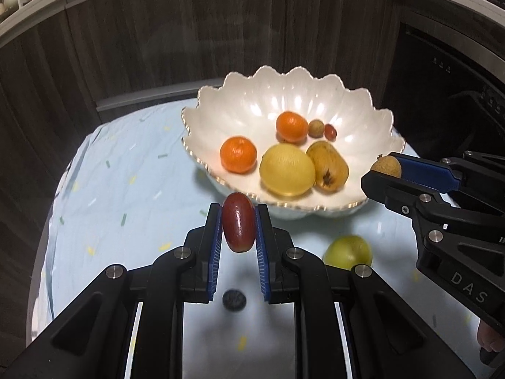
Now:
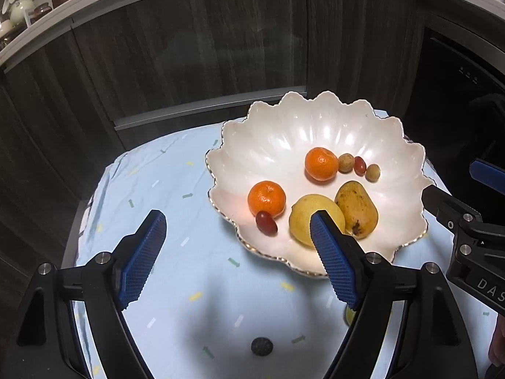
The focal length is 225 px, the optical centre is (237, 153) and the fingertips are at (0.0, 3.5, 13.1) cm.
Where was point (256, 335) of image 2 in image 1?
[228, 286]
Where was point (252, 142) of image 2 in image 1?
[226, 106]
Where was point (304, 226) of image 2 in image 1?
[273, 169]
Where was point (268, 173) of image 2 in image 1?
[241, 132]
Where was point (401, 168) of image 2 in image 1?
[370, 133]
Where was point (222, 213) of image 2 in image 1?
[194, 155]
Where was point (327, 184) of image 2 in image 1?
[297, 145]
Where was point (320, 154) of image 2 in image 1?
[290, 116]
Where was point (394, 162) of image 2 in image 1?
[364, 128]
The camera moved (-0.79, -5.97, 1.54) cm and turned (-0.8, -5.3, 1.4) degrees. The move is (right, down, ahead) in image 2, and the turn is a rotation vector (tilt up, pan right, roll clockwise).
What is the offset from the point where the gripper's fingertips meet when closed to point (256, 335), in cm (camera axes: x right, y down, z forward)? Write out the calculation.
Same point in image 1: (228, 286)
Lens distortion: too large to triangulate
Depth by eye ≈ 17.2 cm
Right of the camera ≈ 1.9 cm
Down from the camera ≈ 18.3 cm
From the fingertips = (right, down, depth) − fingertips = (1.9, 18.3, 17.2) − (0.0, 3.5, 13.1) = (1.9, 14.8, 4.1) cm
Is that point where the fingertips would close? no
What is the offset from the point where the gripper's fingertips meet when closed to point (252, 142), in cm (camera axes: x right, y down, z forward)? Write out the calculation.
Same point in image 1: (226, 106)
Lens distortion: small
Corrected for the turn = (226, 106) rotated by (0.8, 5.3, -1.4) degrees = (246, 103)
Shift in y = 103 − 142 = -39 px
Pixels from centre = 103 − 153 = -50 px
Depth = (focal length × move down − pixels from centre × move ahead) ÷ shift = (225 × (-5.97) − (-50) × 1.54) ÷ (-39) = (-1343.25 − (-77)) ÷ (-39) = -1266.25 ÷ (-39) = 32.5 cm
Right of the camera = (x − centre x) × depth ÷ focal length = (252 − 237) × 32.5 ÷ 225 = 2.2 cm
Down from the camera = (y − centre y) × depth ÷ focal length = (142 − 153) × 32.5 ÷ 225 = -1.6 cm
From the fingertips = (right, down, depth) − fingertips = (2.2, -1.6, 32.5) − (0.0, 3.5, 13.1) = (2.2, -5.1, 19.4) cm
Is that point where the fingertips would close? no
